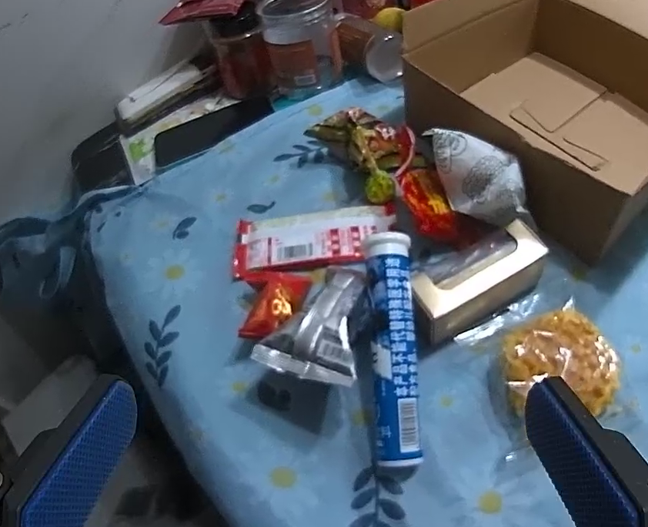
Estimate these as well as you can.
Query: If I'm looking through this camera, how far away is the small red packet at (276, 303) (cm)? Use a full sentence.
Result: The camera sees the small red packet at (276, 303) at a depth of 33.5 centimetres.
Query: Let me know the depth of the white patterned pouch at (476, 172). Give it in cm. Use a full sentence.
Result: In this image, the depth of the white patterned pouch at (476, 172) is roughly 33.5 centimetres.
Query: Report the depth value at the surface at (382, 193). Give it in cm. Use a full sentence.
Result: In this image, the depth of the surface at (382, 193) is roughly 40.2 centimetres.
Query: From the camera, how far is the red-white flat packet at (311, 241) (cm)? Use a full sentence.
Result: Looking through the camera, the red-white flat packet at (311, 241) is about 39.2 centimetres away.
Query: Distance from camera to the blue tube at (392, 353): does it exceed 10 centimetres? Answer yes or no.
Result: Yes.
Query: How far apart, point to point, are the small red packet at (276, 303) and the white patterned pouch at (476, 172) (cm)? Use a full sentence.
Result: From the small red packet at (276, 303) to the white patterned pouch at (476, 172) it is 17.5 centimetres.
